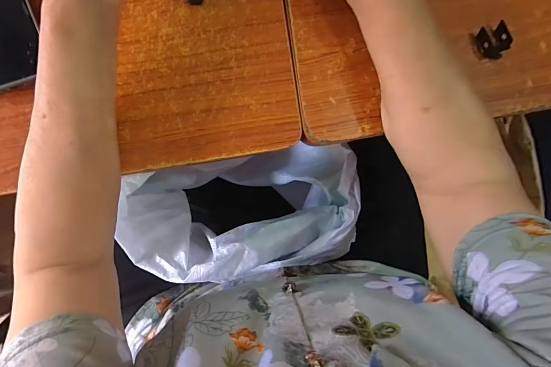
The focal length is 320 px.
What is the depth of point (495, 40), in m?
0.309
